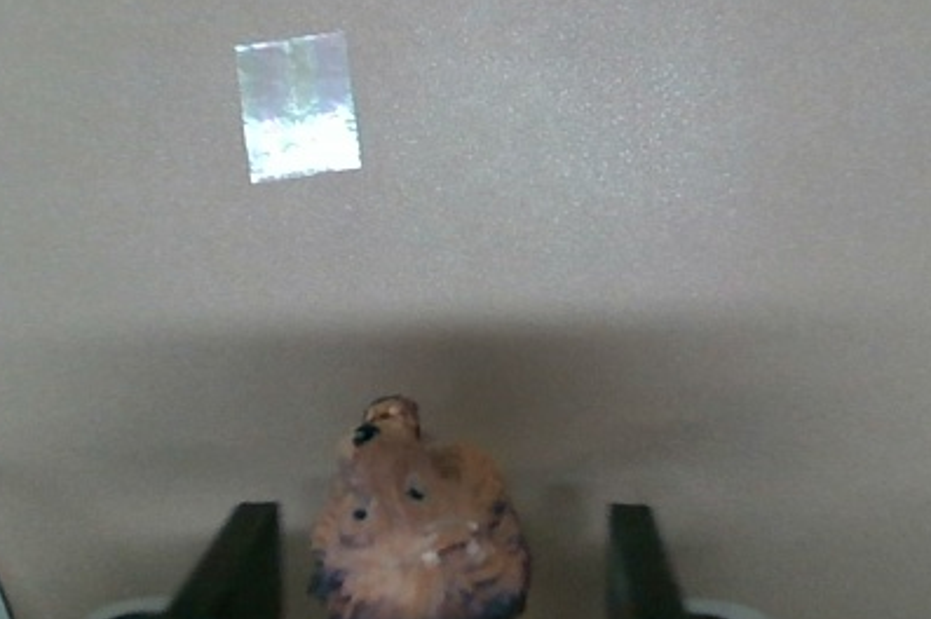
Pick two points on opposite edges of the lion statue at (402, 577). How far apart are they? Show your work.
True span: about 3.0 cm
Edge pixels: (313, 577), (528, 577)
Span in pixels = 528 - 313 = 215 px
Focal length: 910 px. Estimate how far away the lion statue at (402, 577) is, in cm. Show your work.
Depth = focal length * true span / span in pixels = 910 * 3.0 / 215 = 12.7 cm
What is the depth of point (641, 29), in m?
0.19
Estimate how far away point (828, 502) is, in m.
0.19
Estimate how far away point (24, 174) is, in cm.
19.2
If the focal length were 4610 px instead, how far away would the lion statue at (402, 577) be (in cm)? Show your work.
Depth = focal length * true span / span in pixels = 4610 * 3.0 / 215 = 64.3 cm
